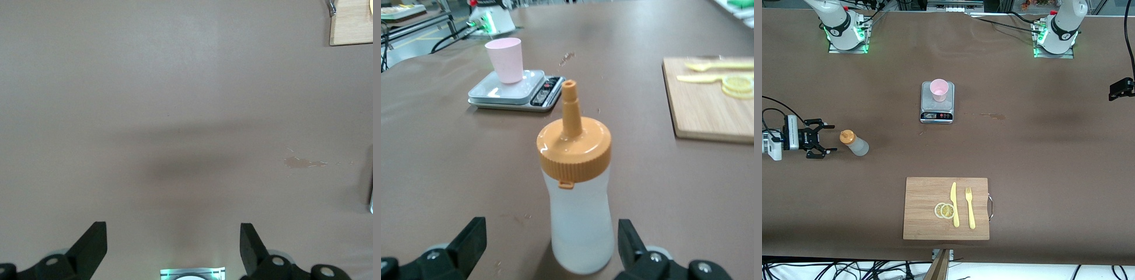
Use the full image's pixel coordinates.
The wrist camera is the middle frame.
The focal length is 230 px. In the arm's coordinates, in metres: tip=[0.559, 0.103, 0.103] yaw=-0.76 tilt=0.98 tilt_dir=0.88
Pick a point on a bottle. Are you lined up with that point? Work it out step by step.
Bottle: pixel (579, 198)
Where the gripper would land if lowered vertically: (566, 266)
Offset right in the image ≈ 0.019 m
Offset up in the image ≈ 0.004 m
Image right, in the arm's axes = (cos(yaw), sin(yaw)) = (cos(-0.76), sin(-0.76)) = (0.725, -0.689)
Image up, in the arm's axes = (-sin(yaw), cos(yaw)) = (0.689, 0.725)
Move = offset right × image right + offset up × image up = 0.019 × (0.725, -0.689) + 0.004 × (0.689, 0.725) = (0.017, -0.010) m
New position = tip + move = (0.559, 0.103) + (0.017, -0.010) = (0.576, 0.093) m
Length of the move = √(0.017² + (-0.010)²) = 0.01972 m
Lined up (within 0.02 m)? 0.01972 < 0.02, so yes
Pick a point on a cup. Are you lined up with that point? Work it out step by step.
Cup: pixel (504, 57)
Where the gripper would land if lowered vertically: (566, 266)
Offset right in the image ≈ -0.120 m
Offset up in the image ≈ 0.381 m
Image right, in the arm's axes = (cos(yaw), sin(yaw)) = (cos(-0.76), sin(-0.76)) = (0.725, -0.689)
Image up, in the arm's axes = (-sin(yaw), cos(yaw)) = (0.689, 0.725)
Move = offset right × image right + offset up × image up = -0.120 × (0.725, -0.689) + 0.381 × (0.689, 0.725) = (0.176, 0.359) m
New position = tip + move = (0.559, 0.103) + (0.176, 0.359) = (0.735, 0.462) m
Length of the move = √(0.176² + 0.359²) = 0.400 m
Lined up (within 0.02 m)? 0.400 ≥ 0.02, so no
